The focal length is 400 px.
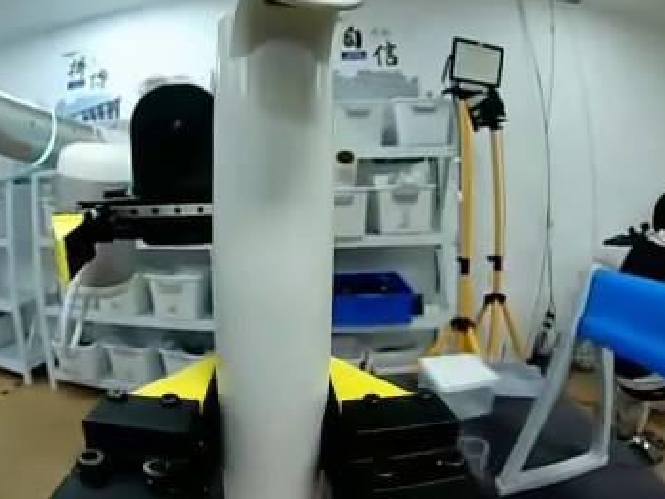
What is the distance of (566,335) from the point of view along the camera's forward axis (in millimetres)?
371

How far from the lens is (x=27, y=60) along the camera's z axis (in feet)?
7.523

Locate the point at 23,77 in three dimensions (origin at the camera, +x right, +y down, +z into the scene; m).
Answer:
(-2.433, -1.350, 2.302)

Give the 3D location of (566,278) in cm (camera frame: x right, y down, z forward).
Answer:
(163.6, 22.9, 246.5)

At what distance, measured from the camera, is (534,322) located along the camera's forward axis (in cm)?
247.3

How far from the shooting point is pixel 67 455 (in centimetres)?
137.1

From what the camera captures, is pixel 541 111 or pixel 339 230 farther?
pixel 541 111

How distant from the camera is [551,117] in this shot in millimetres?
2390

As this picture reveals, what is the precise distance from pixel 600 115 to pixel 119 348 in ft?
11.667

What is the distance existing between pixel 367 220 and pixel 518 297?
124.9 centimetres

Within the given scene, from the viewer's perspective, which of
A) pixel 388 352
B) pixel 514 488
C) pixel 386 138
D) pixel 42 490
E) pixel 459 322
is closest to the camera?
pixel 514 488

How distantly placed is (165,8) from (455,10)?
6.694 ft

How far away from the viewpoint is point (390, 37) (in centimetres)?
233.1

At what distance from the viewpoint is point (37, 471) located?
119.3 centimetres

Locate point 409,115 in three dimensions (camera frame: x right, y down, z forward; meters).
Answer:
(0.386, -0.634, 1.851)

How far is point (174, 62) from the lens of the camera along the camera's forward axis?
2.324 metres

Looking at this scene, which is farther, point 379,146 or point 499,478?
point 379,146

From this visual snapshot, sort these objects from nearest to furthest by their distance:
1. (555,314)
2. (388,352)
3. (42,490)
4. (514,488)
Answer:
(514,488) < (42,490) < (388,352) < (555,314)

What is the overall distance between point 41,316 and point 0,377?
0.669 metres

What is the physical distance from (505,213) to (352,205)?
3.903 ft

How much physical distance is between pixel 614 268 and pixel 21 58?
449.0 cm

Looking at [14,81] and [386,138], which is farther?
[14,81]

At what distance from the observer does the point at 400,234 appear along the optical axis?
6.287 feet
